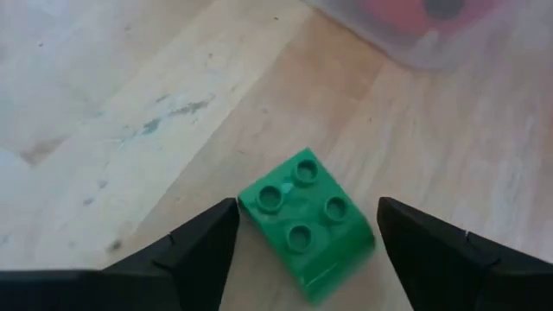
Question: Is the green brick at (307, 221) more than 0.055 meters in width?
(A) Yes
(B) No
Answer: B

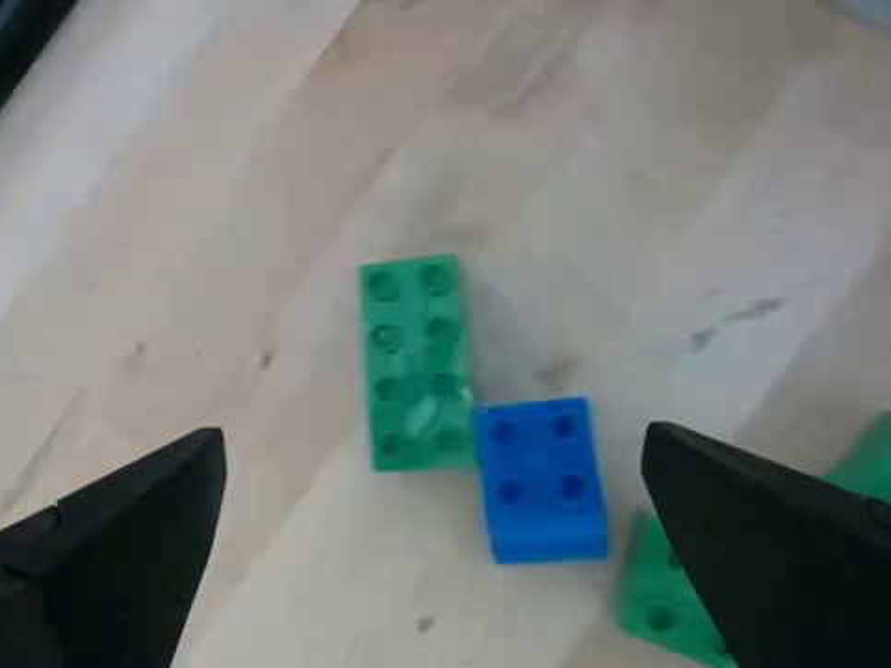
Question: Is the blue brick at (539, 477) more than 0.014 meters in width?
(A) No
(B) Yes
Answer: B

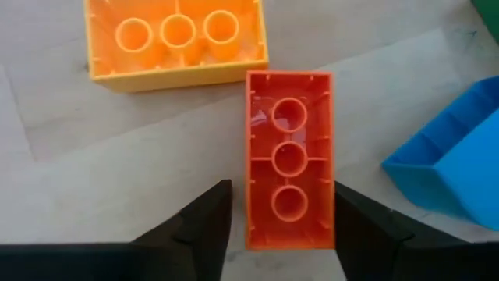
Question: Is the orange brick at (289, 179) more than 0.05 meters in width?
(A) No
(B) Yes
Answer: A

